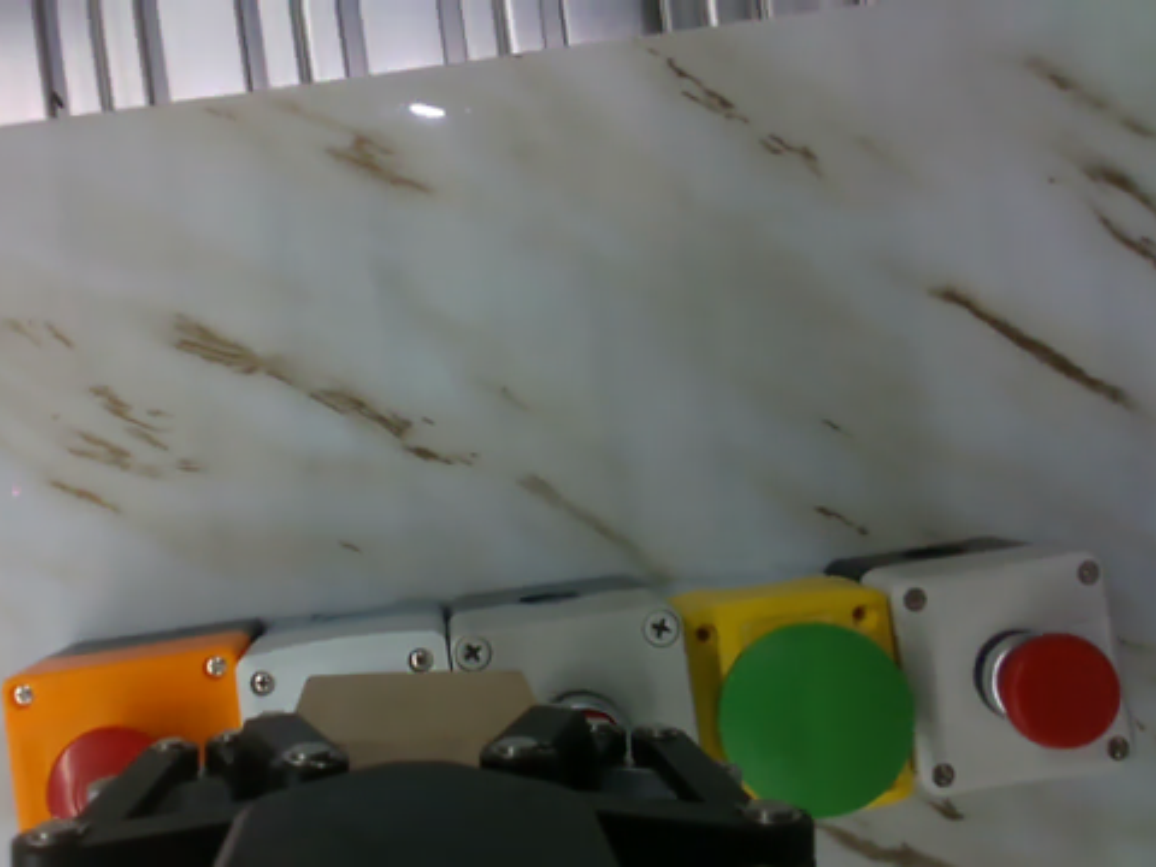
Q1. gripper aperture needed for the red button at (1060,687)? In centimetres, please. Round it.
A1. 3 centimetres

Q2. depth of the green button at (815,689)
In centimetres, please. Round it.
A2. 34 centimetres

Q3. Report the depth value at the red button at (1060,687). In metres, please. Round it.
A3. 0.33 metres

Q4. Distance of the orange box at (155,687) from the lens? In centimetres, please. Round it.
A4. 36 centimetres

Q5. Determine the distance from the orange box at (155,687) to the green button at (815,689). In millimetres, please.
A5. 212 millimetres

